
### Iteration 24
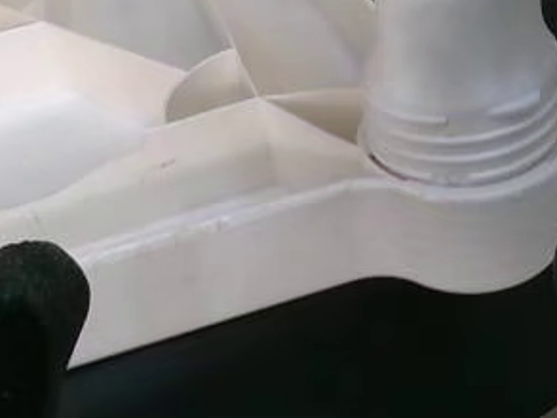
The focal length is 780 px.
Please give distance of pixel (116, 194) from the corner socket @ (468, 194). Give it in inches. 3.1
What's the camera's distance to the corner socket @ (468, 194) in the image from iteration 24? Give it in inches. 6.6
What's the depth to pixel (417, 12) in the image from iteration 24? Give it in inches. 5.8

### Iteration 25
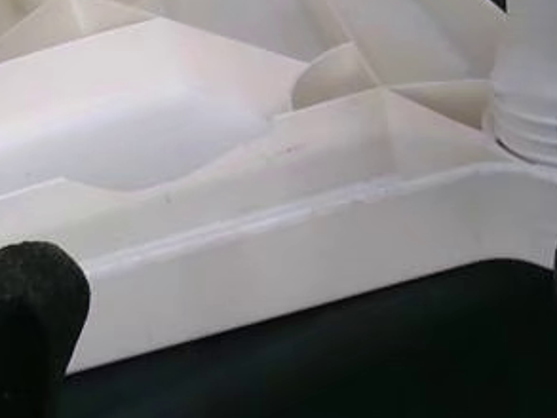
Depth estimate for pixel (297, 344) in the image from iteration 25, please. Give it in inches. 8.9

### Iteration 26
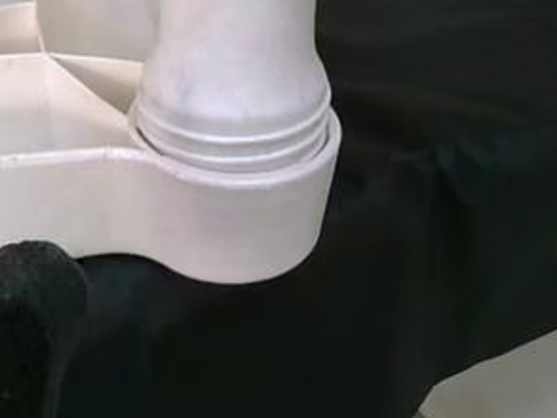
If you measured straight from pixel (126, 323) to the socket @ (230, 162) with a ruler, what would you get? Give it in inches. 2.3

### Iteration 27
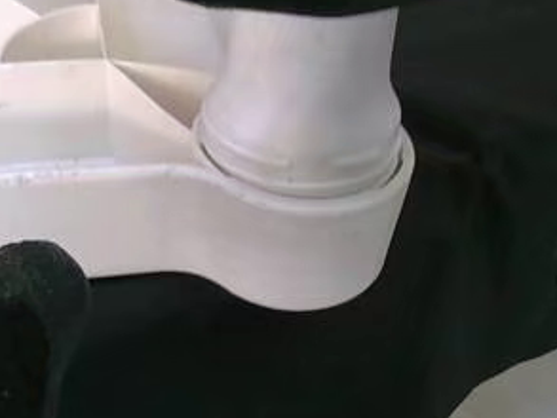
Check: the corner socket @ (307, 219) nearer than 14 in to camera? Yes
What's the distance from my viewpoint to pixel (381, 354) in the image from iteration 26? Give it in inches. 11.7
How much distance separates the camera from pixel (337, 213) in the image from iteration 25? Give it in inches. 8.5
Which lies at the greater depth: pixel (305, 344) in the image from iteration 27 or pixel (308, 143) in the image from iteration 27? pixel (305, 344) in the image from iteration 27
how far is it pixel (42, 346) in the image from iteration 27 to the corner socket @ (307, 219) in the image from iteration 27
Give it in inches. 5.2
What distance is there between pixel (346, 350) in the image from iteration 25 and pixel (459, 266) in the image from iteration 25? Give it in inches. 1.6
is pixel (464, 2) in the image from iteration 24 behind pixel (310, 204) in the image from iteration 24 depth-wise No
